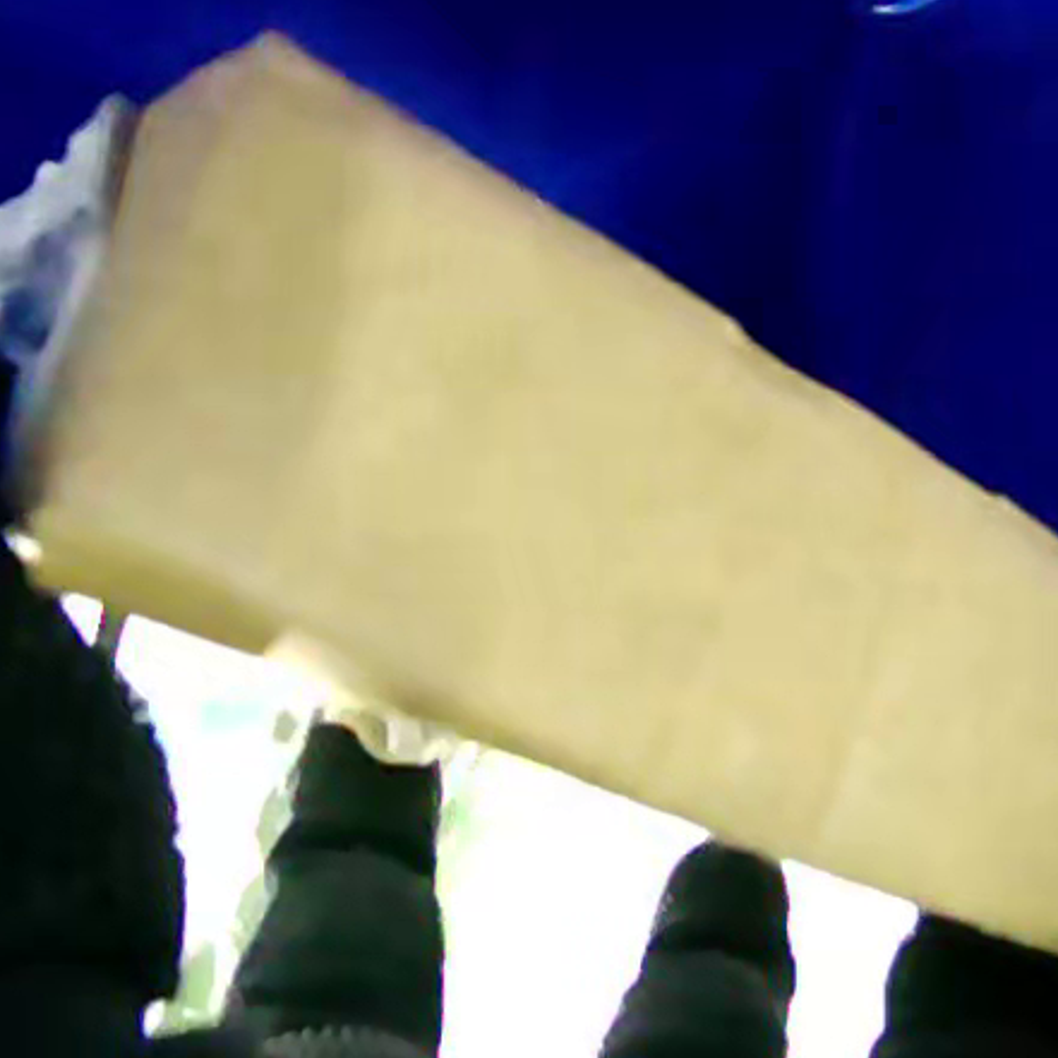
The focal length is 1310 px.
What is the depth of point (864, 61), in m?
0.263
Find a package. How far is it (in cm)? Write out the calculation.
Location: (409, 437)
Edges: (525, 753), (695, 299)
Size in pixels = √((695 - 525)² + (753 - 299)²) = 485 px
Actual size ≈ 3.0 cm
Depth = focal length · actual size / size in pixels = 1310 · 3.0 / 485 = 8.1 cm
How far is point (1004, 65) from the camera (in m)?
0.239
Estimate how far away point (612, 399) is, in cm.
8.2
